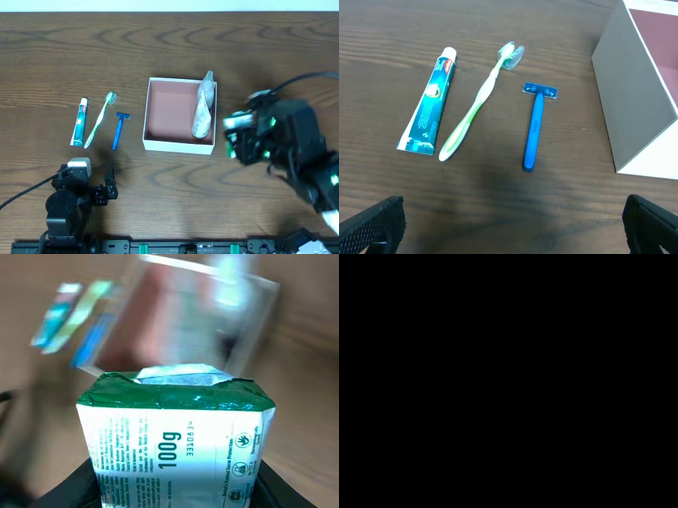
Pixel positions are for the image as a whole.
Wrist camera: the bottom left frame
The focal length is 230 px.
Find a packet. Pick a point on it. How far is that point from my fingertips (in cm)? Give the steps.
Where the fingertips would meet: pixel (175, 463), depth ≈ 9.5 cm
Packet: pixel (175, 441), depth ≈ 6.1 cm
Forward = object depth − fingertip depth = 6.1 − 9.5 = -3.4 cm
Right of the fingertips ≈ 0.0 cm
Down from the fingertips ≈ -1.9 cm
Distance = √(forward² + right² + down²) = √((-3.4)² + 0.0² + (-1.9)²) = 3.9 cm
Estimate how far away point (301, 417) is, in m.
0.305
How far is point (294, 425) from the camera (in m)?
0.305
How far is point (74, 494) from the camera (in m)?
0.057
